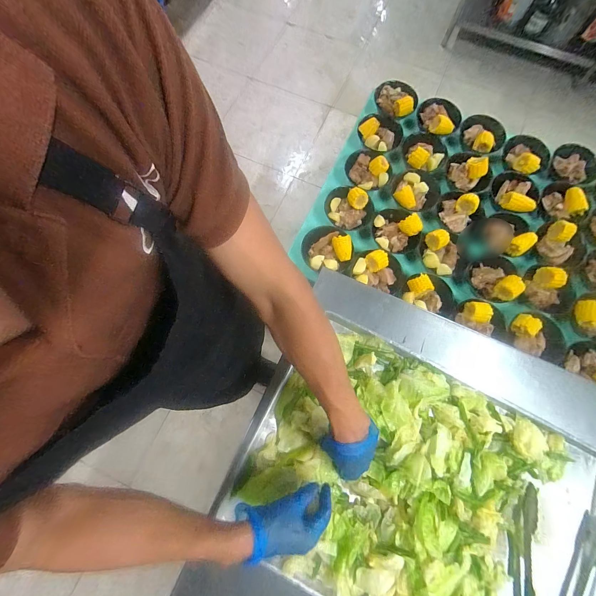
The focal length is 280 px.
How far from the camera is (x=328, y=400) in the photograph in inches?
14.77

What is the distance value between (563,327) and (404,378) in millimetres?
495

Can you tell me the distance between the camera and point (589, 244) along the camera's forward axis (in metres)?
0.788

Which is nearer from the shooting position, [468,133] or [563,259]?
[563,259]

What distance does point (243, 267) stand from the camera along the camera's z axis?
0.273m

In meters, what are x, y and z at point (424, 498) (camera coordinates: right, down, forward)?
(0.219, 0.348, 0.481)

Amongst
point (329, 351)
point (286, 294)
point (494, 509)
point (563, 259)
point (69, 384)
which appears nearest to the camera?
point (69, 384)

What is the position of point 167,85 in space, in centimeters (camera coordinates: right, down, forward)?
(-7.8, -12.6, 16.5)

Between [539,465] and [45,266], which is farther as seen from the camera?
[539,465]

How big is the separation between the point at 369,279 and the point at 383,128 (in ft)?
1.623

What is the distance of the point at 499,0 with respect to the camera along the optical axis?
1.741 m

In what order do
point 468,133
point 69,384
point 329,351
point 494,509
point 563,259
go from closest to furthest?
point 69,384 → point 329,351 → point 494,509 → point 563,259 → point 468,133

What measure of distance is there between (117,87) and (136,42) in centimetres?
2.7

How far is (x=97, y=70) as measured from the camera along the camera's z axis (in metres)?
0.139

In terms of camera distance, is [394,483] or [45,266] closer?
[45,266]

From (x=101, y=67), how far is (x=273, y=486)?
1.907 feet

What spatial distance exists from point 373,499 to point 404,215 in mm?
677

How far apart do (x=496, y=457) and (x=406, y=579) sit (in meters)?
0.261

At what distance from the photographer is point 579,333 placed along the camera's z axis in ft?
2.349

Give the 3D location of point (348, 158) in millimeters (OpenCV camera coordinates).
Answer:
(153, -426, 849)

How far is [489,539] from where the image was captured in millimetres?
490

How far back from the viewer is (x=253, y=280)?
0.289 m

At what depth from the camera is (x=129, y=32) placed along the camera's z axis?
145 millimetres
